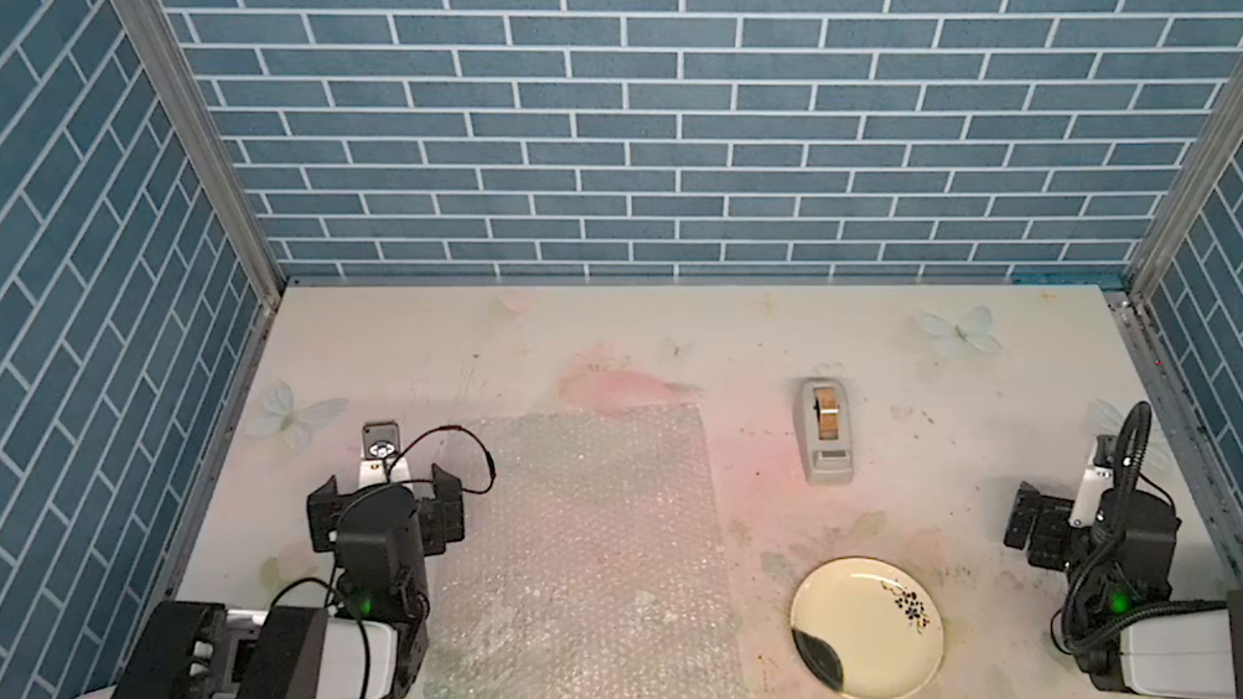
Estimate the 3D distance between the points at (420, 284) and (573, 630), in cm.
57.5
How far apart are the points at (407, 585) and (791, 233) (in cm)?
68.4
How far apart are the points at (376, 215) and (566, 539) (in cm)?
51.0
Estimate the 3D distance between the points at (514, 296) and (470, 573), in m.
0.41
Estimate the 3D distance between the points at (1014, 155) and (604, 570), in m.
0.70
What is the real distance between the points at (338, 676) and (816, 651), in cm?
47.7
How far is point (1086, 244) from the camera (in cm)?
123.8
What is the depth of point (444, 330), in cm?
119.5
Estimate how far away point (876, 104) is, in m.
1.05
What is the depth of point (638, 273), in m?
1.27
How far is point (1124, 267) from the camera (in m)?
1.27
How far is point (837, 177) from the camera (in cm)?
113.9
